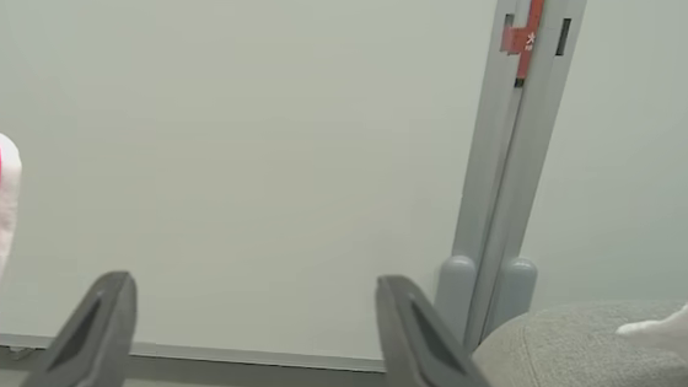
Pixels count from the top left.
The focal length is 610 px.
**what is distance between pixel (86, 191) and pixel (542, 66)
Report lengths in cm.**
50.7

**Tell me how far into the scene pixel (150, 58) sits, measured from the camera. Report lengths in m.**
0.617

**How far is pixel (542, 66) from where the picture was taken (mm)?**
648

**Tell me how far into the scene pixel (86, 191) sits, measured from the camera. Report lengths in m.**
0.669

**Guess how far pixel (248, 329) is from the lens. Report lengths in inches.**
29.6

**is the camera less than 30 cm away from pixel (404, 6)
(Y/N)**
N

